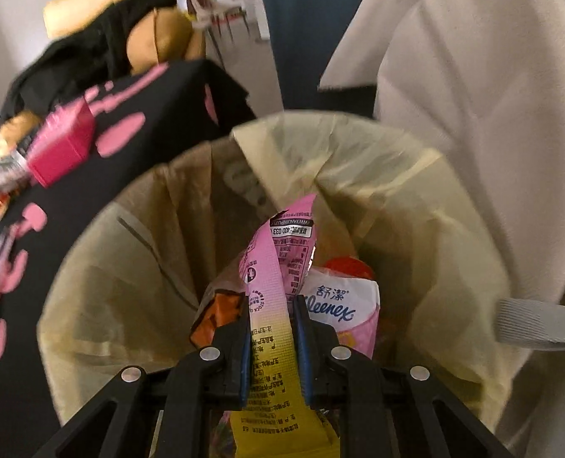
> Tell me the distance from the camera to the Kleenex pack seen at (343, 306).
Around 10.7 centimeters.
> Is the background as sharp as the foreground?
No, the background looks softer and blurrier than the foreground.
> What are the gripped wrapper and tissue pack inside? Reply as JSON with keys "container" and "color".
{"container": "plastic bag-lined bin", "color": "pale yellow"}
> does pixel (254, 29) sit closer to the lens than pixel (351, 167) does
no
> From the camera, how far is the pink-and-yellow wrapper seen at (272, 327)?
9.1 centimeters or so.
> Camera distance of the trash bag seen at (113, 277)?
That's 12.0 centimeters.
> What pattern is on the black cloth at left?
large pink spots
